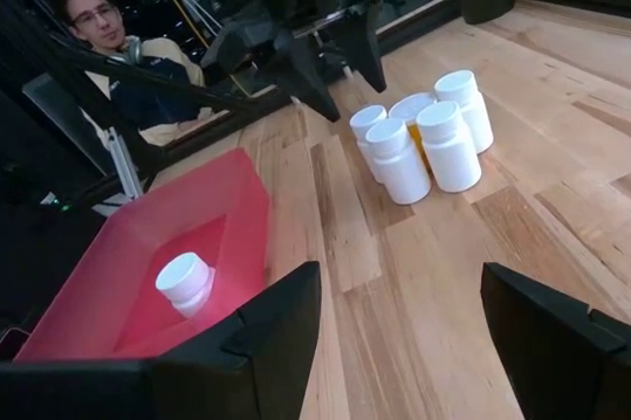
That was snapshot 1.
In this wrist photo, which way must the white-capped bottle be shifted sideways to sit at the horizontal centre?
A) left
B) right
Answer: A
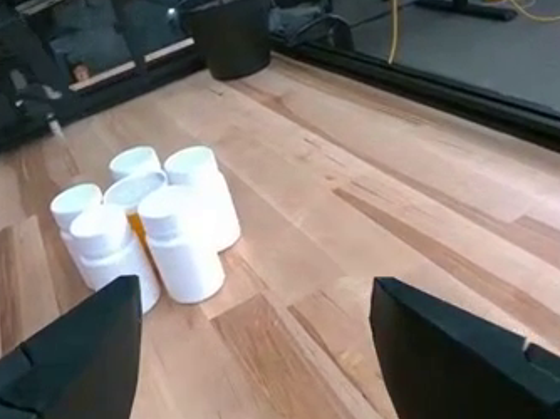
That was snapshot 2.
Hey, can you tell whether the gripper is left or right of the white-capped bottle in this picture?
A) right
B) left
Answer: A
